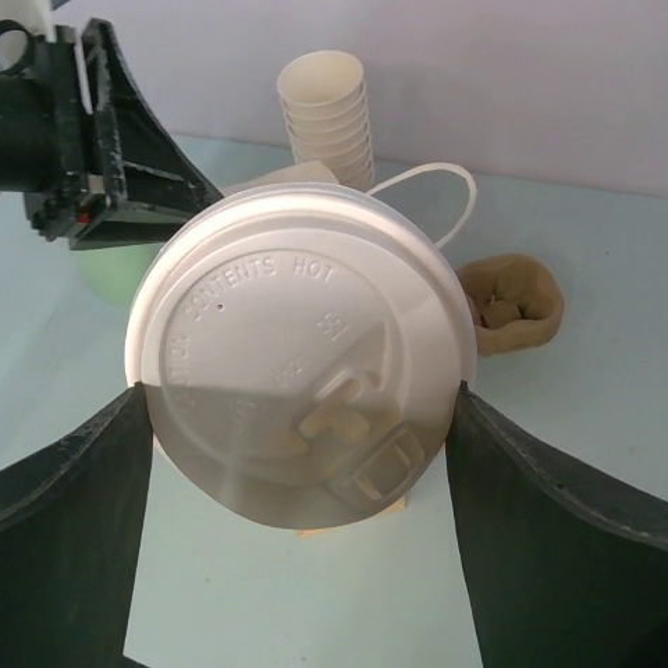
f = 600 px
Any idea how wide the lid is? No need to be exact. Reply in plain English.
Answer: That'd be about 3 inches.
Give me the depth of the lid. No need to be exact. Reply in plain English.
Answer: 6 inches.
